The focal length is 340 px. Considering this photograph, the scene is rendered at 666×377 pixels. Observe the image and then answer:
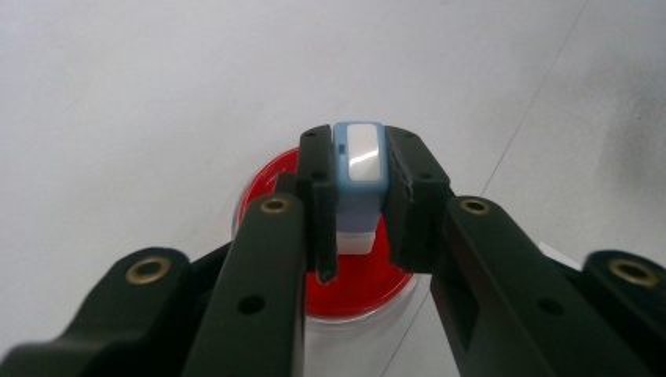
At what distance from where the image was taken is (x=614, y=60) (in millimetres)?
227

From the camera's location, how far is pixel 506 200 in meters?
0.167

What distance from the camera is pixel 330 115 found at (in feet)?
0.598

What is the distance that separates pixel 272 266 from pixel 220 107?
0.456ft

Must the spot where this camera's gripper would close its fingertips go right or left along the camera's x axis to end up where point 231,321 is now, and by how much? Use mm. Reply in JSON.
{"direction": "left", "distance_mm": 20}

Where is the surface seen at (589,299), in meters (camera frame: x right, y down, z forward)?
(0.047, 0.020, 0.062)

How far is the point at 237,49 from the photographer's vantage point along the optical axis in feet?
0.654

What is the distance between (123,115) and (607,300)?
197 mm

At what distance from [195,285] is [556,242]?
0.160m

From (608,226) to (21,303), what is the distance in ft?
0.832

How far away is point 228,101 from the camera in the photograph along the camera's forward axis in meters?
0.180

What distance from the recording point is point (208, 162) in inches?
6.36

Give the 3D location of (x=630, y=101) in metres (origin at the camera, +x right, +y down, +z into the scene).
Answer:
(0.183, -0.054, 0.209)

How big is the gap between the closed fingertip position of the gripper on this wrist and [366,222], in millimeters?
16

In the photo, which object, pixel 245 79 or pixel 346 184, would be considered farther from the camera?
pixel 245 79

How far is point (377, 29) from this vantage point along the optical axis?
22.0cm

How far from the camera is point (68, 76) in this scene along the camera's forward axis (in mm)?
178

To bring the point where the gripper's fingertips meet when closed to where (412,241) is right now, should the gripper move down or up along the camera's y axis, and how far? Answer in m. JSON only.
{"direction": "down", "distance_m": 0.018}

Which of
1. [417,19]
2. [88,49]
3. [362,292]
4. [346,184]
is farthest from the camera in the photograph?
[417,19]

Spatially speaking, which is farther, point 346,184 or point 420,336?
point 420,336

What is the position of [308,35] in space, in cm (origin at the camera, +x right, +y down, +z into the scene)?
(-1.5, -9.5, 21.1)

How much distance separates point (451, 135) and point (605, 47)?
0.149 meters

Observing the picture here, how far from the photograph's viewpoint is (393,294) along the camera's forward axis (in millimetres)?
127

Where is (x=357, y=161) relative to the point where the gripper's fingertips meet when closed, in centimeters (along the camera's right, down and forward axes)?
(0.2, -0.3, -0.8)

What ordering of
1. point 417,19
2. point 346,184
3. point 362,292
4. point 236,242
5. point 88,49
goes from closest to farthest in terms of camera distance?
point 236,242
point 346,184
point 362,292
point 88,49
point 417,19

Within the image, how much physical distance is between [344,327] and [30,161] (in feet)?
0.518

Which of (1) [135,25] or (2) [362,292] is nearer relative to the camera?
(2) [362,292]
